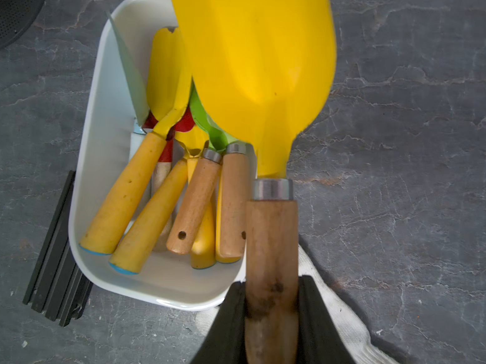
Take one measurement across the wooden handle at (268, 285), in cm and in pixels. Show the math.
True span ≈ 1.9 cm
Opposite edges: (245, 285), (297, 285)
Span in pixels = 297 - 245 = 52 px
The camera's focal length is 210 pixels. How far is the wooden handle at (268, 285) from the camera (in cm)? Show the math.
Depth = focal length * true span / span in pixels = 210 * 1.9 / 52 = 7.7 cm
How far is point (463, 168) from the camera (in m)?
0.205
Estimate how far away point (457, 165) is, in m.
0.205
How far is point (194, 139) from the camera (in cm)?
20.9
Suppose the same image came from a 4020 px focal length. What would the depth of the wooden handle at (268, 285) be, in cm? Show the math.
Depth = focal length * true span / span in pixels = 4020 * 1.9 / 52 = 146.9 cm
